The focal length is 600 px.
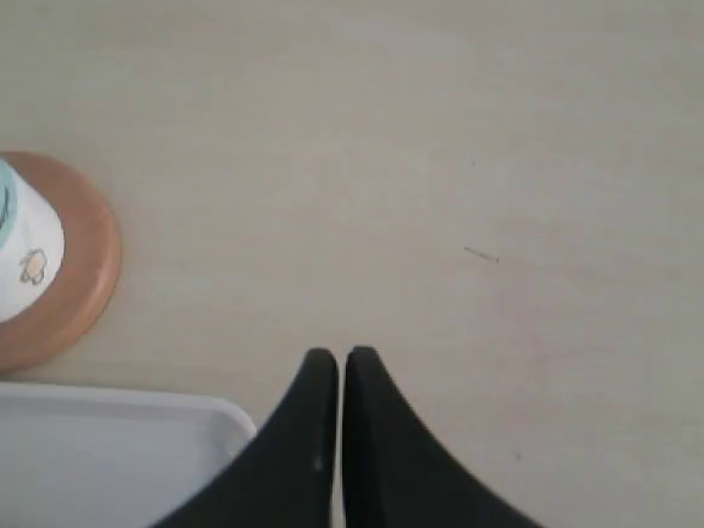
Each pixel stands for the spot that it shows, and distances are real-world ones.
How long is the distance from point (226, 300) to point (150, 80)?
162 mm

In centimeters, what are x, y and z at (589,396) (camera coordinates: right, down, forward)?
(13.5, 7.5, 35.0)

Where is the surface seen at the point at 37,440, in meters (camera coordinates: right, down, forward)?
(-0.166, 0.093, 0.324)

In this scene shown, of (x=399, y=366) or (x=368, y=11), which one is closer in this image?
(x=399, y=366)

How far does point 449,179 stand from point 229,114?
151 mm

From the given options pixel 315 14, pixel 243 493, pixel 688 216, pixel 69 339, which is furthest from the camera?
pixel 315 14

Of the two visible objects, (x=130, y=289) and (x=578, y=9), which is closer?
(x=130, y=289)

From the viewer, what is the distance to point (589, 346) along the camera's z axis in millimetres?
359

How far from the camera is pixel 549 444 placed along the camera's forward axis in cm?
34.1

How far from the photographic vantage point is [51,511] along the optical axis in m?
0.315

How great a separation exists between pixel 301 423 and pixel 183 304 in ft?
0.917

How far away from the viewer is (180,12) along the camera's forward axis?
416 millimetres

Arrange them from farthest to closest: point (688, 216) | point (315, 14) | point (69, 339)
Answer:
point (315, 14) > point (688, 216) > point (69, 339)

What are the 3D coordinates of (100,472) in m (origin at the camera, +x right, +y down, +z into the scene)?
(-0.131, 0.108, 0.322)

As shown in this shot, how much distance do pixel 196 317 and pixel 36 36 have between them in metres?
0.228

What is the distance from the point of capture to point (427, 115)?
1.318 feet

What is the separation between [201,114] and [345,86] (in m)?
0.098

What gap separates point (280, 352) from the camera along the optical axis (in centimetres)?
34.7

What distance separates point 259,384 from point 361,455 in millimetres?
260

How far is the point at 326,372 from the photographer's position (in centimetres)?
10.5

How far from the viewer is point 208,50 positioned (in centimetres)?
40.7

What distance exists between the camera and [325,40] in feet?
1.365

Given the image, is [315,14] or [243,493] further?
[315,14]
